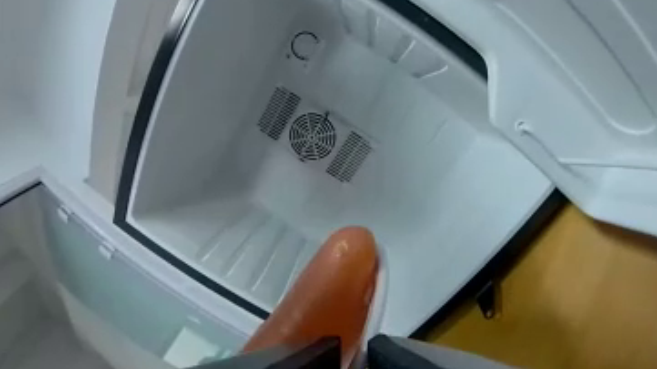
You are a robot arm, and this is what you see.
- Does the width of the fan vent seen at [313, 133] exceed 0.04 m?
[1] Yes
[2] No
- [1] Yes
